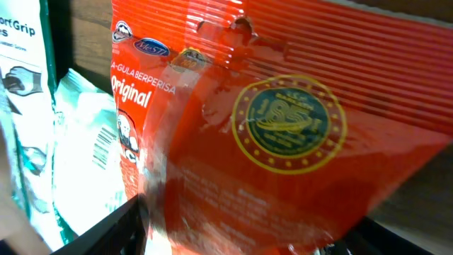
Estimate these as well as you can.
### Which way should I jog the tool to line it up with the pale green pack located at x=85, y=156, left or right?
left

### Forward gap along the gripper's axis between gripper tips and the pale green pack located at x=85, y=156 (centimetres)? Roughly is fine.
about 4 centimetres

